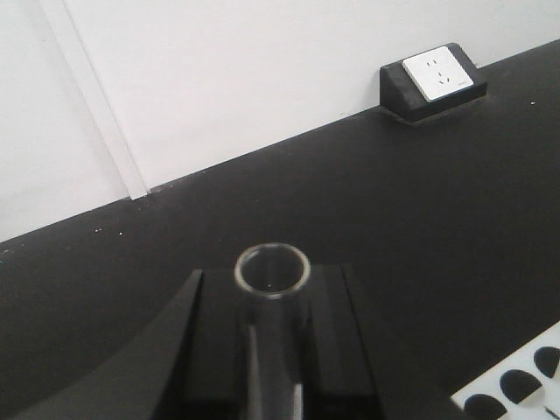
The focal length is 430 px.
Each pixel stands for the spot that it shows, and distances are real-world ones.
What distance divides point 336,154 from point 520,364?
1.401ft

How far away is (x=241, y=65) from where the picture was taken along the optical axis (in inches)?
24.84

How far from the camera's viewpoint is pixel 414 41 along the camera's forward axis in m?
0.727

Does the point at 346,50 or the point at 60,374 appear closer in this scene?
the point at 60,374

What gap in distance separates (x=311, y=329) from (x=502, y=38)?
2.868 feet

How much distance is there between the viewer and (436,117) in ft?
2.281

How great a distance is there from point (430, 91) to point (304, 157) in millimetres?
230

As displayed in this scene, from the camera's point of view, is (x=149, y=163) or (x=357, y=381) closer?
(x=357, y=381)

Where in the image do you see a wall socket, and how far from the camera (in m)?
(434, 74), 0.707 m

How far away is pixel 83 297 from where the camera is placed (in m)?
0.506

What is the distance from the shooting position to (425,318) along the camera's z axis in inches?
16.21

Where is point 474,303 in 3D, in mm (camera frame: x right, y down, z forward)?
(194, 108, 415)

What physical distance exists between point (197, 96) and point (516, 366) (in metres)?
0.507

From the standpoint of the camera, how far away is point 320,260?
0.492 meters

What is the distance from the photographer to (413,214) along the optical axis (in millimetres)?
527

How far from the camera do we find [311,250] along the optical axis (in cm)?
50.5

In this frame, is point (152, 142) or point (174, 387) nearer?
point (174, 387)

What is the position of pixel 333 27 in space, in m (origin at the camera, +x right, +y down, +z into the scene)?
(0.095, -0.247, 0.658)
